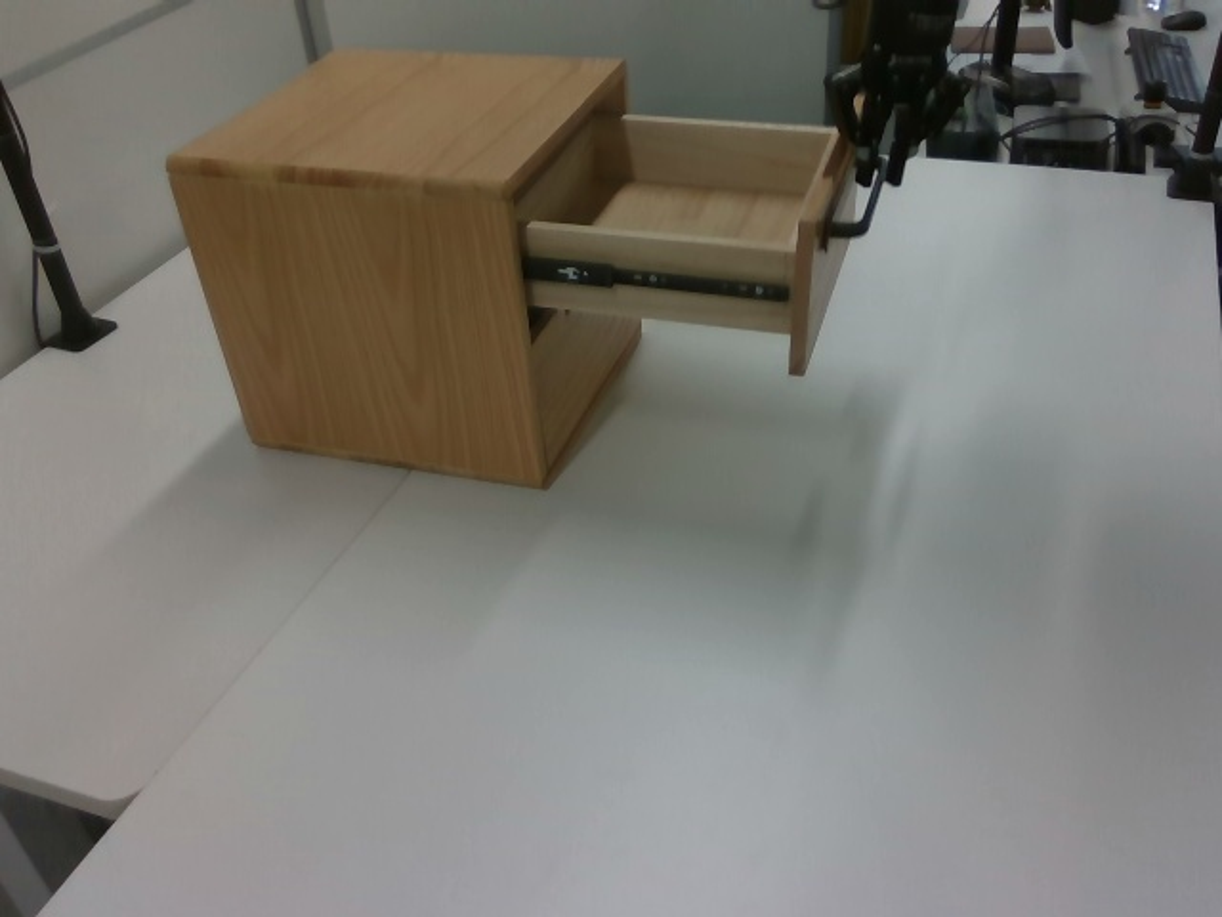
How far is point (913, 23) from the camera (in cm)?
97.8
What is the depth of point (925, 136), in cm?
106.1
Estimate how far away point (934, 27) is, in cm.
98.0
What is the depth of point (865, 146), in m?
1.057
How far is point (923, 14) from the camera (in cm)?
97.3
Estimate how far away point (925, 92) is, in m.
1.031
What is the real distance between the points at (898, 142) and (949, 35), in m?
0.108
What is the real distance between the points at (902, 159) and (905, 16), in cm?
13.5
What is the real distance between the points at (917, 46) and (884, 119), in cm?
7.0
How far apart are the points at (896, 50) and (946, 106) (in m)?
0.086
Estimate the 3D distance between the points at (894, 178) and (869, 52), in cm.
12.3
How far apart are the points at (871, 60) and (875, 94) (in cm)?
3.1
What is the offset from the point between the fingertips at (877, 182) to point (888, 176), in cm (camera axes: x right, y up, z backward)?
1.1, 0.6, -0.3
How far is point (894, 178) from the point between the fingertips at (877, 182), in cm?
1.6
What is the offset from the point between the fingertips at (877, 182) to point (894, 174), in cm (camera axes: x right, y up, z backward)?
1.4, 0.5, 0.8
